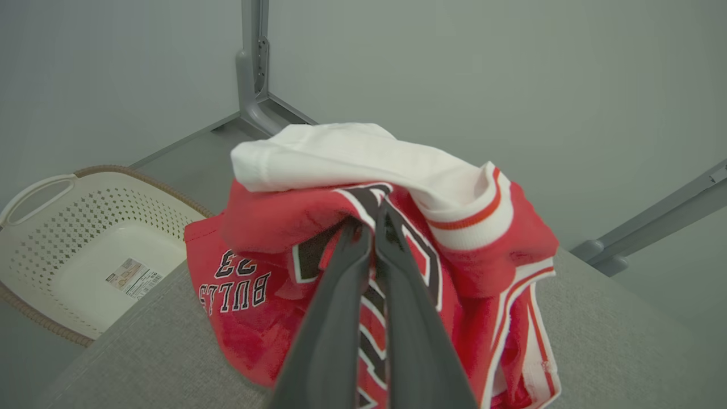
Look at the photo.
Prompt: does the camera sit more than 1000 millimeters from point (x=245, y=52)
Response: Nope

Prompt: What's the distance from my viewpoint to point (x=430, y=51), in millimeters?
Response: Somewhere near 555 millimeters.

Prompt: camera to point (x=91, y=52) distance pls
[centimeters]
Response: Close to 39 centimeters.

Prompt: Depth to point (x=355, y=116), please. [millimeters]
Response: Its depth is about 731 millimeters.

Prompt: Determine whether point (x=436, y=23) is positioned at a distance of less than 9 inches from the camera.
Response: Nope

